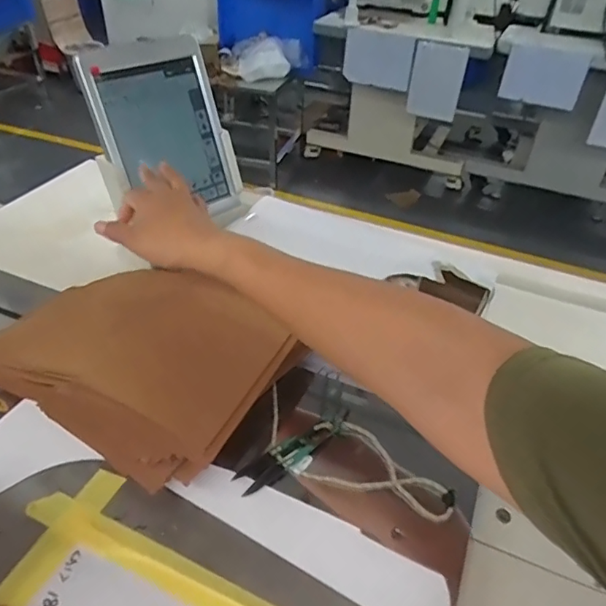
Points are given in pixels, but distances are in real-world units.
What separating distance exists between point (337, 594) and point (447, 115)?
241.0cm

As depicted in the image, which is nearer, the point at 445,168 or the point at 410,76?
the point at 410,76

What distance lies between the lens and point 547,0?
223.7 centimetres

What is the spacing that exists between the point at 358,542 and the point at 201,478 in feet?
0.421

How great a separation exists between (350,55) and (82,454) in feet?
7.564

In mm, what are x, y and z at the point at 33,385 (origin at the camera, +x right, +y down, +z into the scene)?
(-230, 71, 446)

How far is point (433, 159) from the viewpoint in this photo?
2.625m

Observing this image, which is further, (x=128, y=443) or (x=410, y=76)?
(x=410, y=76)

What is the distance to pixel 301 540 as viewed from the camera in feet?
1.245

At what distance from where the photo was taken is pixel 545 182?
247.7cm

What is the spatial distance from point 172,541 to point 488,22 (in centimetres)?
251.2

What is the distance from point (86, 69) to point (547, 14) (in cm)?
236.8

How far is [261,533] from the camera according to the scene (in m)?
0.383

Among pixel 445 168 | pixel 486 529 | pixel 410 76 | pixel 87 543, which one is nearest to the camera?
pixel 87 543

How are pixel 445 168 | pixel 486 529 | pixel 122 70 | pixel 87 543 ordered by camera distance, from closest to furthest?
pixel 87 543 < pixel 486 529 < pixel 122 70 < pixel 445 168

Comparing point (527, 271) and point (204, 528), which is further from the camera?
point (527, 271)

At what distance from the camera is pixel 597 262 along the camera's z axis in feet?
8.008

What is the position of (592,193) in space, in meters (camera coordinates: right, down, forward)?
(1.306, -0.496, 2.366)

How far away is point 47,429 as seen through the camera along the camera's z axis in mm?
433

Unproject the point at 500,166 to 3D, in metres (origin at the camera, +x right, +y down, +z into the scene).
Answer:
(0.960, -0.662, 2.549)

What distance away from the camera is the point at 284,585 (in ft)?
1.175

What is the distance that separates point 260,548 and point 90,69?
1.596 ft

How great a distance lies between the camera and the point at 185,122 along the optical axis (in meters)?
0.627
